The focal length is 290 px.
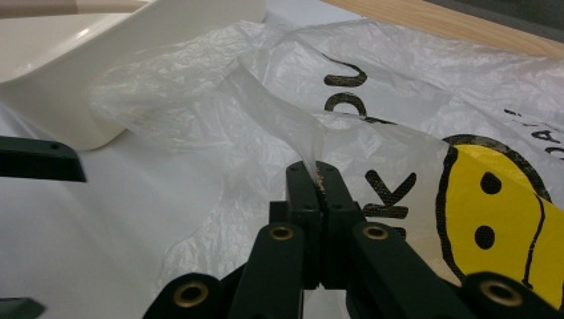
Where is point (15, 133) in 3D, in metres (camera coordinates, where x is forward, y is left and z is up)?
(0.284, 0.264, 0.026)

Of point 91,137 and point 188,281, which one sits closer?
point 188,281

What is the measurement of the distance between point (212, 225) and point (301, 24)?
243mm

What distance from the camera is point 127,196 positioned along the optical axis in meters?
0.236

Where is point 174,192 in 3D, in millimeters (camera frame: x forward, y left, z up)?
(234, 86, -27)

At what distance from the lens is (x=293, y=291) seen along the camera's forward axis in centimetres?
5.2

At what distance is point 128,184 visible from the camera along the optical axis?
24.2cm

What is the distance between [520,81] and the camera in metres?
0.253

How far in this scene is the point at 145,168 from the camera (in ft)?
0.816

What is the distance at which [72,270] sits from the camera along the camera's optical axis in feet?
0.684

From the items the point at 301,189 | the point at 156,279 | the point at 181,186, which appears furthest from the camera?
the point at 181,186

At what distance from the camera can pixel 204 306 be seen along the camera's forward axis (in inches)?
2.05

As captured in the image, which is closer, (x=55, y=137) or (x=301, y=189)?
(x=301, y=189)

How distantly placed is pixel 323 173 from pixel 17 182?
0.291 metres

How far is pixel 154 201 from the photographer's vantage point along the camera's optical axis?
0.231m

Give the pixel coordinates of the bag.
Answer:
(399,113)

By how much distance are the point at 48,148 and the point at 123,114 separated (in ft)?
0.403

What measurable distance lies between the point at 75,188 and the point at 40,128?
55 millimetres
